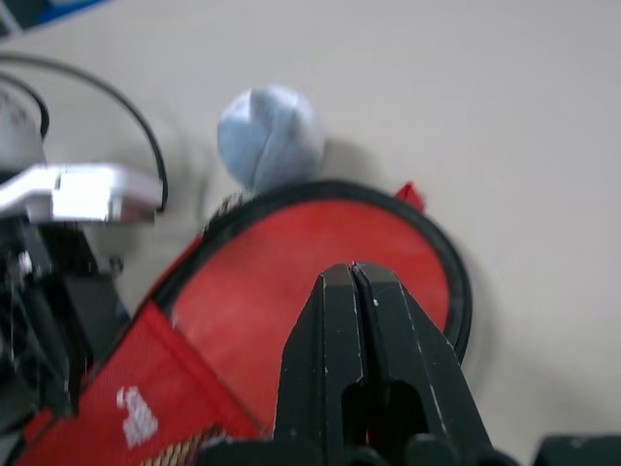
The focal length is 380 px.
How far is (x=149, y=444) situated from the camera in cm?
17.3

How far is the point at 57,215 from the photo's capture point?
18.4 centimetres

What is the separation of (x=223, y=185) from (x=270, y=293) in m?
0.115

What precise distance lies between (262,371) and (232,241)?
88 millimetres

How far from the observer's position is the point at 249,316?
21.3cm

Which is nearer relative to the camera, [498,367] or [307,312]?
[307,312]

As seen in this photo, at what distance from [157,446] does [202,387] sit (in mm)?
30

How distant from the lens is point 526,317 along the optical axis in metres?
0.202

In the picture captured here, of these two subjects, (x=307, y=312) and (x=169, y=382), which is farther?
(x=169, y=382)

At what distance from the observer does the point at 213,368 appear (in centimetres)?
19.5

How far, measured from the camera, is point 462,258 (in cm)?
22.9

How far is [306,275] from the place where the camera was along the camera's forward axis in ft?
0.741

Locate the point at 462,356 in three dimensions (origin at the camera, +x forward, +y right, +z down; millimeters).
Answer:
(185, 76, 59)

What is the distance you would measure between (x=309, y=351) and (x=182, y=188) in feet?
0.864

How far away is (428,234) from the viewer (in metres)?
0.229

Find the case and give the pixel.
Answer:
(320, 262)

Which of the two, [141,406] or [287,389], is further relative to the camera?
[141,406]

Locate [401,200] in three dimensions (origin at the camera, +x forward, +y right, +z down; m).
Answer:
(0.243, 0.060, -0.021)
